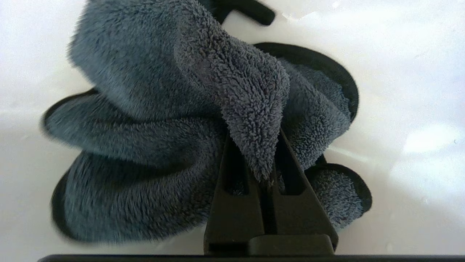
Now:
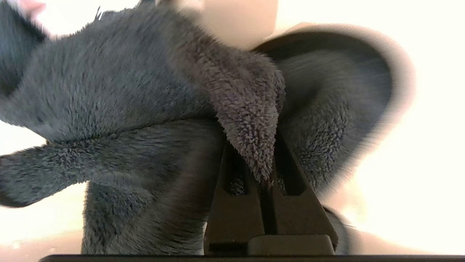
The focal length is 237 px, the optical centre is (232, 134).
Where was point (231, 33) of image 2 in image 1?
out of view
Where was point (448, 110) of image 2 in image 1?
[326, 19]
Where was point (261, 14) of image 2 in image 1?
out of view
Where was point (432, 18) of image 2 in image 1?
out of view
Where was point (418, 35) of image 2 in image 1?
out of view
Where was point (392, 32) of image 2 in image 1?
out of view
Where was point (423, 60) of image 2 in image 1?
out of view
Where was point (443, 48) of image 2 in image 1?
out of view
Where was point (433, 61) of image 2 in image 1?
out of view
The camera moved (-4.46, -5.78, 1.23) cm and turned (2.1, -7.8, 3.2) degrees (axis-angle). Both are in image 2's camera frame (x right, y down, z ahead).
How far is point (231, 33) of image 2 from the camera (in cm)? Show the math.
Same point in image 1: out of view, so can't triangulate
Depth by eye: about 12.4 cm
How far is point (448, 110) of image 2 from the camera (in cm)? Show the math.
Same point in image 1: (326, 19)
Lens distortion: small
Without the rotation = (326, 19) rotated by (-2.1, 7.8, -3.2) degrees = (357, 16)
Parallax in y = 16 - 110 = -94 px
Pixels from centre = 16 - 134 = -118 px
Depth = (focal length * move down - pixels from centre * move ahead) / parallax = (237 * (-5.78) - (-118) * 1.23) / (-94) = (-1369.86 - (-145.14)) / (-94) = -1224.72 / (-94) = 13.0 cm
